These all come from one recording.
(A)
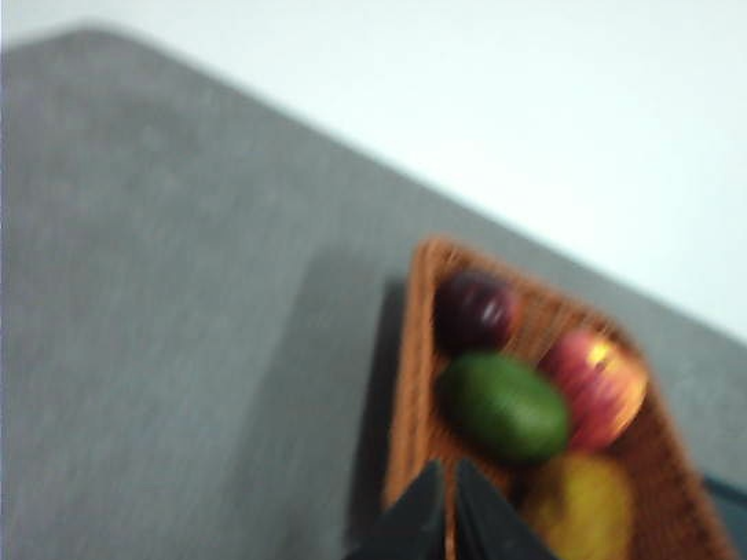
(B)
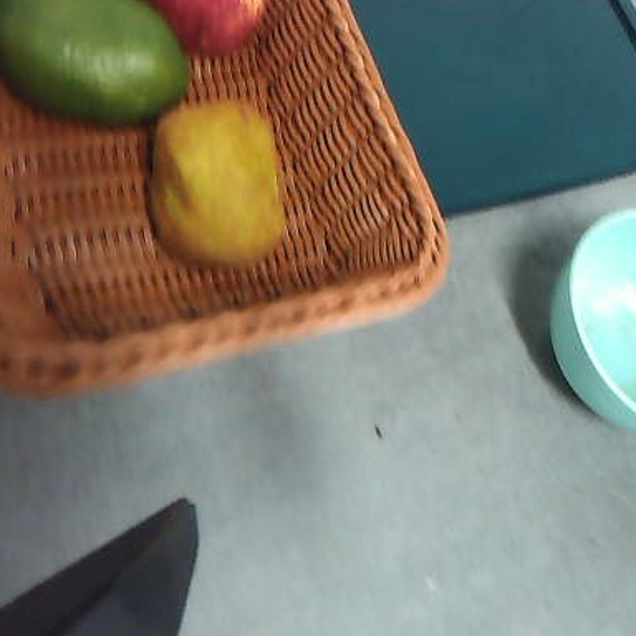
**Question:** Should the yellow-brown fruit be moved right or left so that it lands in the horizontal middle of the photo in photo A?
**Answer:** left

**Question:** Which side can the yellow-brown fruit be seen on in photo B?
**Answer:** left

